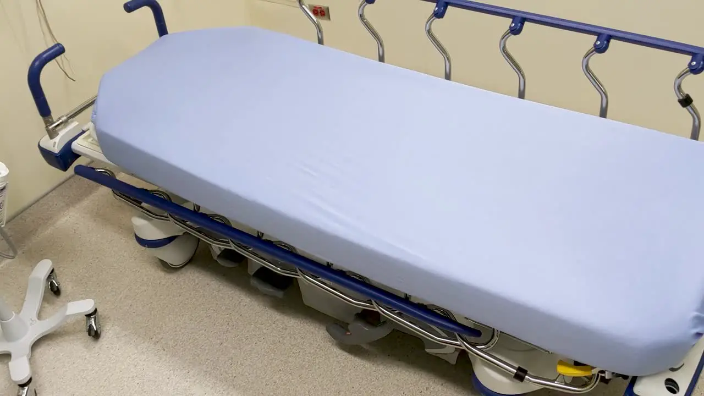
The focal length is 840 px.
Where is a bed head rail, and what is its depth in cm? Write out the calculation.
Location: (37, 82)
Opposite edges: (45, 49), (49, 136)
Size in the image = √((49 - 45)² + (136 - 49)²) = 87 px
True size ≈ 23.8 cm
Distance from the camera = focal length × true size / size in the image = 840 × 23.8 / 87 = 229.8 cm
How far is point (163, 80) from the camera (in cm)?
238.2
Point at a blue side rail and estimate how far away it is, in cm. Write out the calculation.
Location: (276, 252)
Opposite edges: (77, 168), (479, 334)
Size in the image = √((479 - 77)² + (334 - 168)²) = 435 px
True size ≈ 112.0 cm
Distance from the camera = focal length × true size / size in the image = 840 × 112.0 / 435 = 216.3 cm
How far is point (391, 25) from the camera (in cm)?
310.5
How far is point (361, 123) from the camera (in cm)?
219.6
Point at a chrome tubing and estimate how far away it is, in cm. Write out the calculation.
Location: (356, 302)
Opposite edges: (103, 172), (588, 390)
Size in the image = √((588 - 103)² + (390 - 172)²) = 532 px
True size ≈ 134.8 cm
Distance from the camera = focal length × true size / size in the image = 840 × 134.8 / 532 = 212.8 cm
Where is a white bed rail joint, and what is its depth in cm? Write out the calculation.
Location: (61, 147)
Opposite edges: (49, 164), (77, 122)
Size in the image = √((77 - 49)² + (164 - 122)²) = 50 px
True size ≈ 14.2 cm
Distance from the camera = focal length × true size / size in the image = 840 × 14.2 / 50 = 238.6 cm
